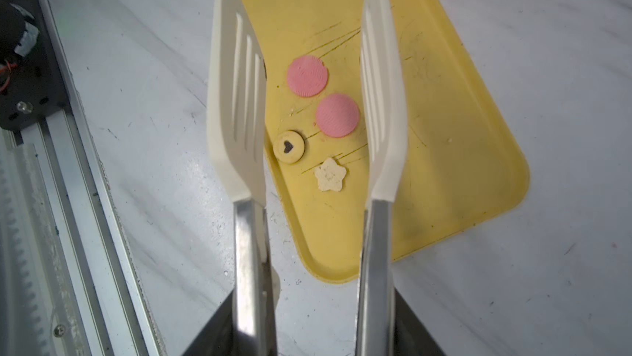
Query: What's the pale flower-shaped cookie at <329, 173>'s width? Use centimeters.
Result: 3.0cm
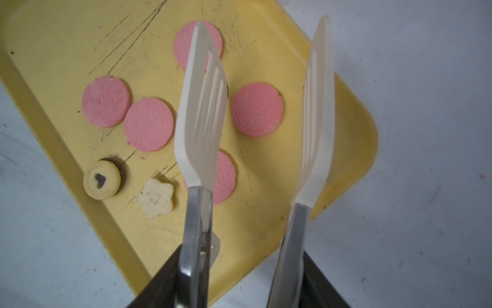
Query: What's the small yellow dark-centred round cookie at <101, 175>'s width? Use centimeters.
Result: 3.1cm
